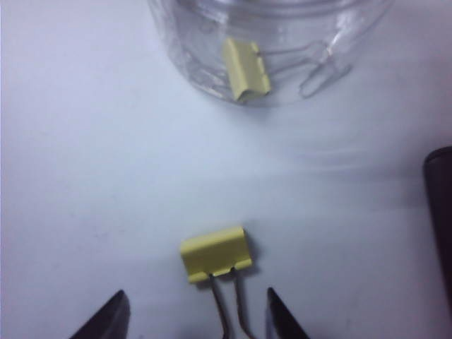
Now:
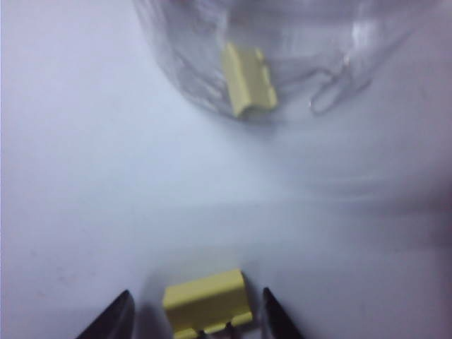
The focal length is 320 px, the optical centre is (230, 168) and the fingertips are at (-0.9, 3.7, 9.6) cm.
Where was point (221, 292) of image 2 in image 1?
[226, 240]
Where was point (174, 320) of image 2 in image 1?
[189, 264]
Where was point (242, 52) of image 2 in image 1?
[240, 46]
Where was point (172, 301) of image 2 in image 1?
[187, 248]
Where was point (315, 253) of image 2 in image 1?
[305, 213]
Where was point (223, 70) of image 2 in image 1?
[224, 62]
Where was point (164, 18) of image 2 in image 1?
[174, 17]
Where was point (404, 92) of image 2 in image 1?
[381, 77]
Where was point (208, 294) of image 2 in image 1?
[215, 242]
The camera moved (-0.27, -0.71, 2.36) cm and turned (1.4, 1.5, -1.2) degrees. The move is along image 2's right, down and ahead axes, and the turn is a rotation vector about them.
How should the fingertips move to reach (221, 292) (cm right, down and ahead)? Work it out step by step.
Same point in image 1: (226, 240)
Lens distortion: small
Corrected for the turn = (226, 240) rotated by (-1.4, -1.5, 1.2) degrees = (216, 248)
Parallax in y = 248 - 292 = -44 px
Pixels from centre = 248 - 168 = 80 px
Depth = (focal length * move down - pixels from centre * move ahead) / parallax = (320 * (-0.71) - 80 * 2.36) / (-44) = (-227.2 - 188.8) / (-44) = -416 / (-44) = 9.5 cm
Right of the camera = (x - centre x) * depth / focal length = (221 - 230) * 9.5 / 320 = -0.3 cm
Down from the camera = (y - centre y) * depth / focal length = (292 - 168) * 9.5 / 320 = 3.7 cm
Offset = (right, down, depth) - fingertips = (-0.3, 3.7, 9.5) - (-0.9, 3.7, 9.6) = (0.6, 0.0, -0.1) cm
Between the fingers? yes
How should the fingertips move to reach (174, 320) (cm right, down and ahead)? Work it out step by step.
Same point in image 1: (189, 264)
Lens distortion: small
Corrected for the turn = (189, 264) rotated by (-1.4, -1.5, 1.2) degrees = (178, 272)
Parallax in y = 272 - 320 = -48 px
Pixels from centre = 272 - 168 = 104 px
Depth = (focal length * move down - pixels from centre * move ahead) / parallax = (320 * (-0.71) - 104 * 2.36) / (-48) = (-227.2 - 245.44) / (-48) = -472.64 / (-48) = 9.8 cm
Right of the camera = (x - centre x) * depth / focal length = (174 - 230) * 9.8 / 320 = -1.7 cm
Down from the camera = (y - centre y) * depth / focal length = (320 - 168) * 9.8 / 320 = 4.7 cm
Offset = (right, down, depth) - fingertips = (-1.7, 4.7, 9.8) - (-0.9, 3.7, 9.6) = (-0.8, 1.0, 0.2) cm
Between the fingers? yes
